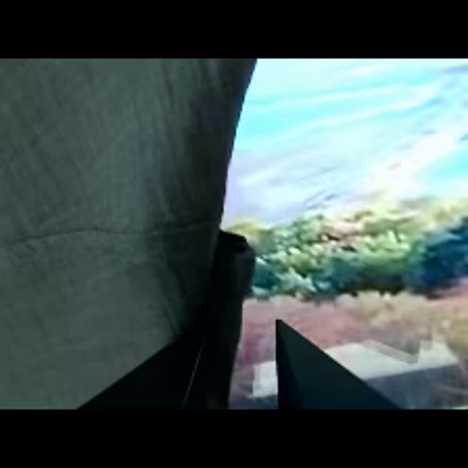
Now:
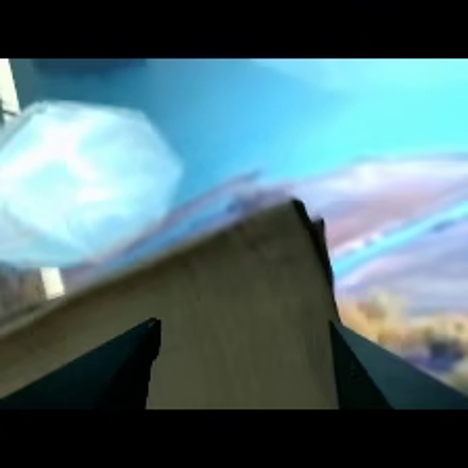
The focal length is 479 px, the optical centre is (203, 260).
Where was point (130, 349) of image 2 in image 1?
on the gripper
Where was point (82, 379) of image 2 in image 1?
on the gripper
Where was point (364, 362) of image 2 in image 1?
on the gripper
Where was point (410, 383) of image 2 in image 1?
on the gripper
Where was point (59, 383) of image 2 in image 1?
on the gripper
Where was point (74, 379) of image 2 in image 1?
on the gripper
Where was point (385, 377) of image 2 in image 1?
on the gripper
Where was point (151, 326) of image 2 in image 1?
on the gripper
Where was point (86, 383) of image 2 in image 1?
on the gripper
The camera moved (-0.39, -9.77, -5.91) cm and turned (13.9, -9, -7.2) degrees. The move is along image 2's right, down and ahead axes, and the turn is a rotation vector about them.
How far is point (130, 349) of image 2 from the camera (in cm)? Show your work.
Same point in image 1: it moves with the camera, so can't triangulate
Estimated depth ≈ 13.8 cm
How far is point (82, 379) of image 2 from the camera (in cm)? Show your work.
Same point in image 1: it moves with the camera, so can't triangulate
Estimated depth ≈ 11.8 cm
